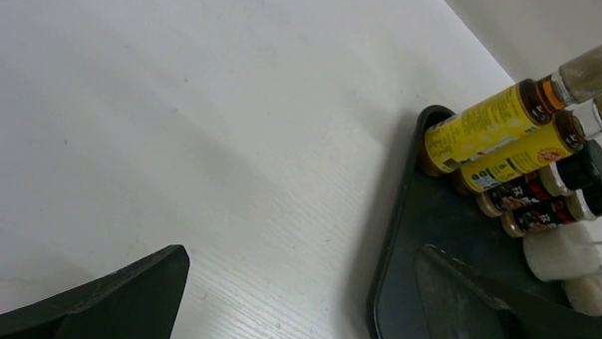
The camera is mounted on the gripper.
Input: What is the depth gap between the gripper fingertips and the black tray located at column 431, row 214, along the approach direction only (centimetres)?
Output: 13.2 centimetres
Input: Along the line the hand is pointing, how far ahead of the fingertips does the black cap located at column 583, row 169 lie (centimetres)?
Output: 14.0 centimetres
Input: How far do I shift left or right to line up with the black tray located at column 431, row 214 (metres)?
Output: right 0.110 metres
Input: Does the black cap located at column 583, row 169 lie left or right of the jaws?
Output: right
